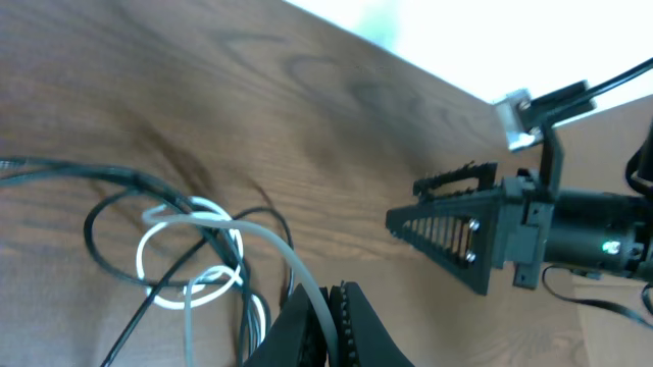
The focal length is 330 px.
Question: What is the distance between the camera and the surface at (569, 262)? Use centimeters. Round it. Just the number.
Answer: 22

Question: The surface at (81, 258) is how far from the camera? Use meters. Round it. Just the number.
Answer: 0.26

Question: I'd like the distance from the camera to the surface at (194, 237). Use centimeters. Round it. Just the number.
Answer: 32

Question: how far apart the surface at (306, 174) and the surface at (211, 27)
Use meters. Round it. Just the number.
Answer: 0.20

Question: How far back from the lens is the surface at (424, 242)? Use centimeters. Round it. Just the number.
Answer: 23

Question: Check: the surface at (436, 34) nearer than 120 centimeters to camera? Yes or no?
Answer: yes

